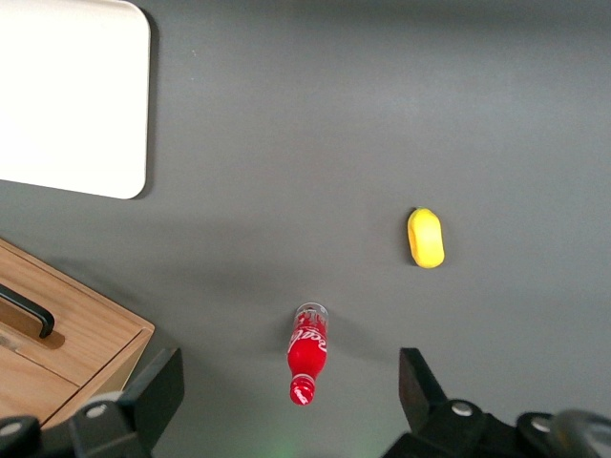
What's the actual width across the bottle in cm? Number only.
5.0

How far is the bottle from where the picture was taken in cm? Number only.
46.7

